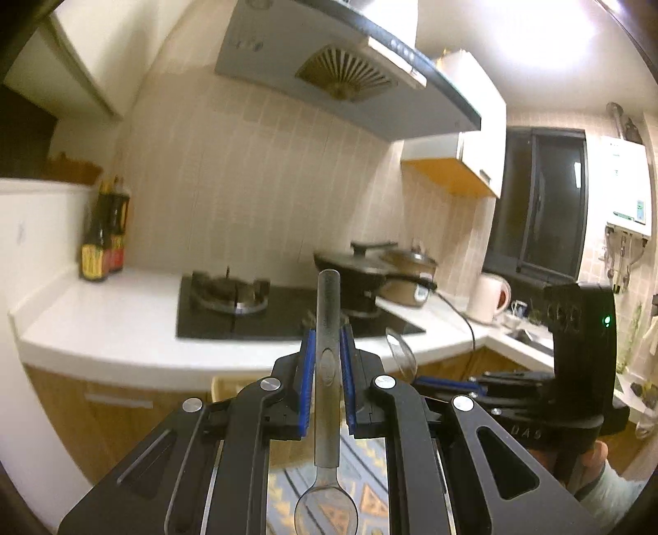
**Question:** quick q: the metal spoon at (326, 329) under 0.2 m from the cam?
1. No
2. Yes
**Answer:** 2. Yes

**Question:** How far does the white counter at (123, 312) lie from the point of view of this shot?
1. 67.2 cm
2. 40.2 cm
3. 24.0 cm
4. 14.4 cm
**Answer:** 2. 40.2 cm

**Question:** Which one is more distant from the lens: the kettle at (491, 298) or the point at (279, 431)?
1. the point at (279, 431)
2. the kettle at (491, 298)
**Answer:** 2. the kettle at (491, 298)

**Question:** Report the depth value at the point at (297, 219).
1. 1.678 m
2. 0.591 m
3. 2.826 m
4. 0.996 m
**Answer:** 4. 0.996 m

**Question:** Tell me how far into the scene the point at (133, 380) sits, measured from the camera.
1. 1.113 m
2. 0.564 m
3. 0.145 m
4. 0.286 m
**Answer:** 4. 0.286 m

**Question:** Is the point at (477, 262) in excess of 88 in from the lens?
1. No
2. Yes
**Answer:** 1. No

